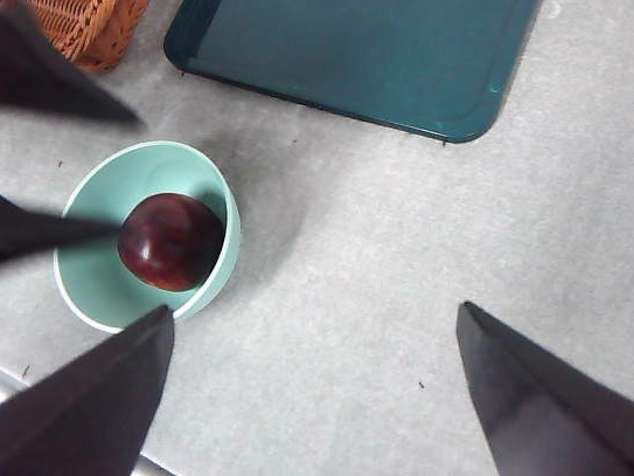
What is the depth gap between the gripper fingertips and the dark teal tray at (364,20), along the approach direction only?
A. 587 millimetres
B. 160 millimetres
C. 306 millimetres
C

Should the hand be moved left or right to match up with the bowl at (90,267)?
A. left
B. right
A

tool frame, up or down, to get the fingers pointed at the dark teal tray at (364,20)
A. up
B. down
A

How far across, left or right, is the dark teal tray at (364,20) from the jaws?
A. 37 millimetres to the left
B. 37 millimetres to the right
B

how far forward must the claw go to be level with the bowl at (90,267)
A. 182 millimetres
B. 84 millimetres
A

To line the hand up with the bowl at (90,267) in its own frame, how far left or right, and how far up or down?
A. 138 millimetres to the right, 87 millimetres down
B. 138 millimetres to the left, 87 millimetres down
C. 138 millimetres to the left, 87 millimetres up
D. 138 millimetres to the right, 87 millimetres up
B

